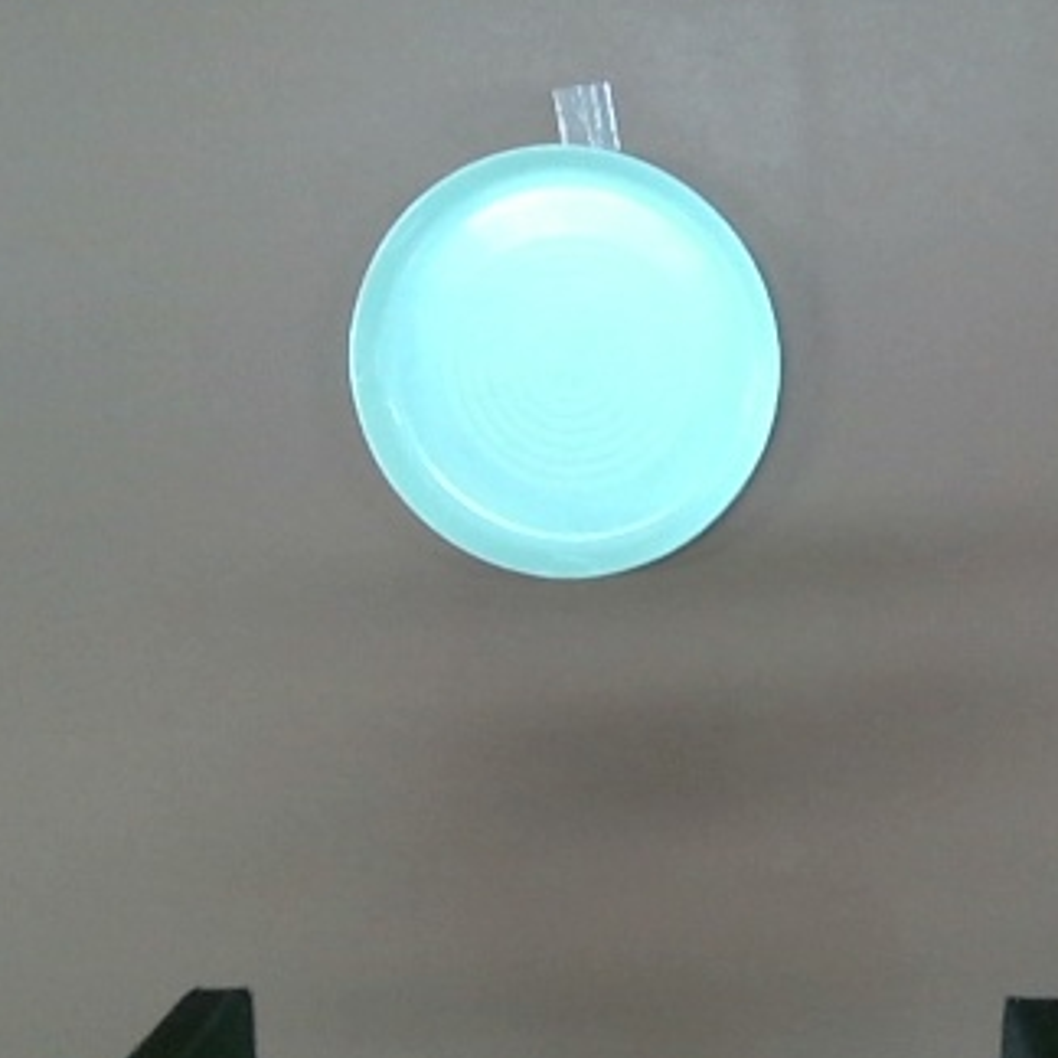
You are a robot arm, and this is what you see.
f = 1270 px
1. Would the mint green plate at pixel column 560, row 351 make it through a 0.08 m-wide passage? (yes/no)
no
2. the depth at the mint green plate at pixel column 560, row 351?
Judging by eye, the mint green plate at pixel column 560, row 351 is 0.550 m from the camera.
